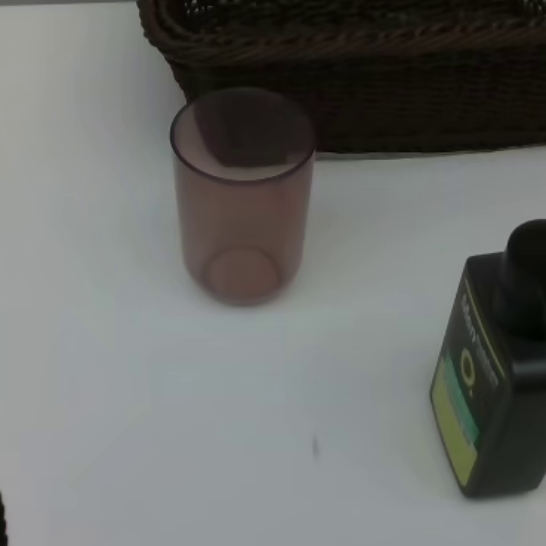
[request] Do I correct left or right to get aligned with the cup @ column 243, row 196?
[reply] Left
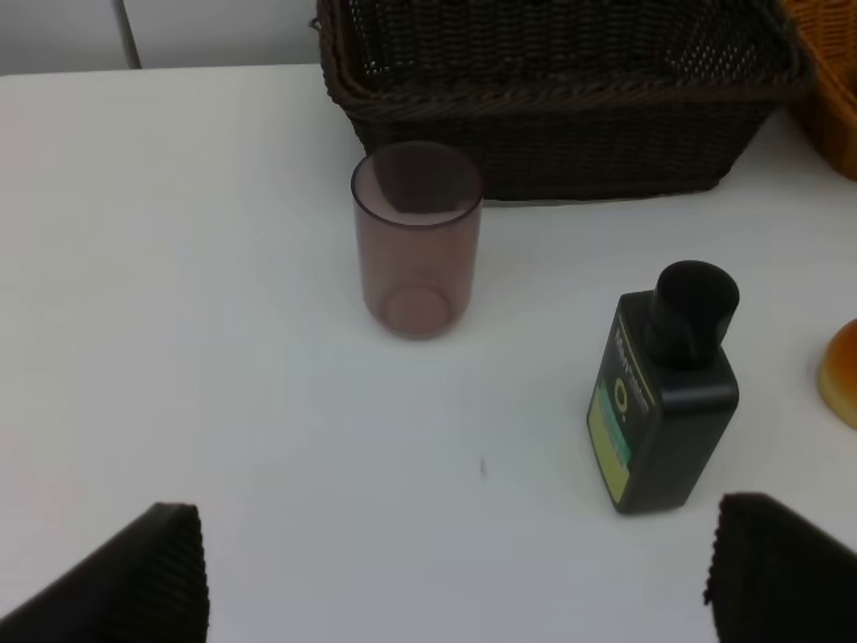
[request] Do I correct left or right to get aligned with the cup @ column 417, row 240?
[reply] Left
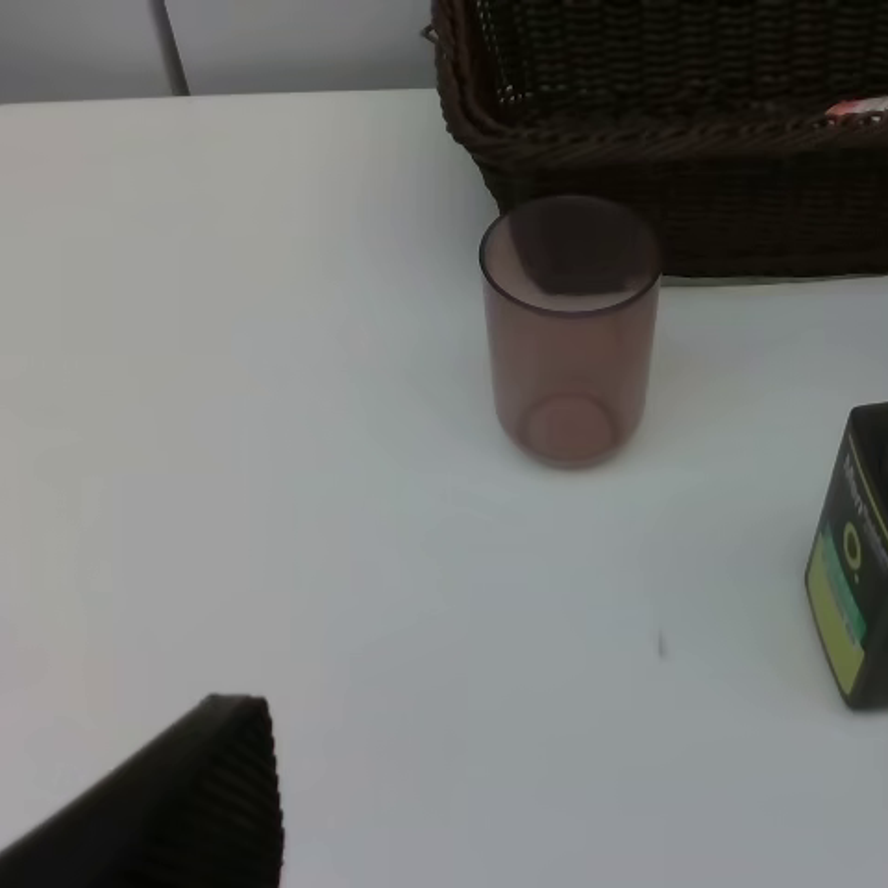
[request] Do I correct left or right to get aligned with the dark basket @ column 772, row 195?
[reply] Right
